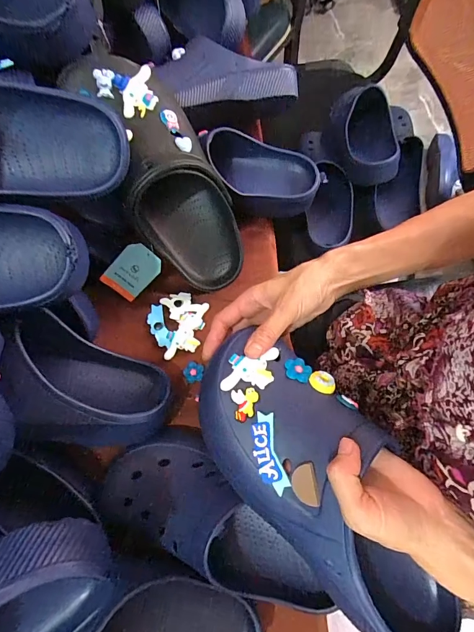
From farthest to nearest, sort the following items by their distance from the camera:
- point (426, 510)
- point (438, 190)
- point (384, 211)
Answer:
1. point (438, 190)
2. point (384, 211)
3. point (426, 510)

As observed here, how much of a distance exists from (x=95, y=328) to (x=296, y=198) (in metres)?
0.30

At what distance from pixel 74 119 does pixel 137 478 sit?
34.1 centimetres

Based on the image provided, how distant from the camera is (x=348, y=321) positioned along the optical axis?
526 millimetres

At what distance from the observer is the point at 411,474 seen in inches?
11.01

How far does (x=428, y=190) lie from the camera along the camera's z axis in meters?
1.26

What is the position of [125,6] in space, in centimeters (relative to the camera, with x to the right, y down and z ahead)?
(-15.8, -43.6, 51.3)

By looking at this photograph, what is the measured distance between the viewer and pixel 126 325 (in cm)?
48.3

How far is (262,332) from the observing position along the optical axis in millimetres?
331

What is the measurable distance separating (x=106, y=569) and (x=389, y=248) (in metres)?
0.36

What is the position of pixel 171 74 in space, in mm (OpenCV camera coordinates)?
(-82, -303, 458)

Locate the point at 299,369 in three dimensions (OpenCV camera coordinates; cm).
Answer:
(5.7, 4.9, 33.3)

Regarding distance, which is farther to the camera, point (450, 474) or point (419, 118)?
point (419, 118)

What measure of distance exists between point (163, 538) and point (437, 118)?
60.88 inches

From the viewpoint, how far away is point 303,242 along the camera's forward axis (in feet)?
2.23

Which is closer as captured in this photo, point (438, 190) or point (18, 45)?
point (18, 45)

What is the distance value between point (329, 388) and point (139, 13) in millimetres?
590

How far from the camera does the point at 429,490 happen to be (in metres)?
0.27

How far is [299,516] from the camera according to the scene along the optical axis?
0.936ft

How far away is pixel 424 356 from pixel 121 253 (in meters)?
0.35

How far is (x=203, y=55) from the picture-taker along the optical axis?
0.47 m

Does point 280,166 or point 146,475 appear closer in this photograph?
point 146,475

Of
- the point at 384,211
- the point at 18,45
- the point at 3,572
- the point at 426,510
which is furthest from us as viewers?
the point at 384,211
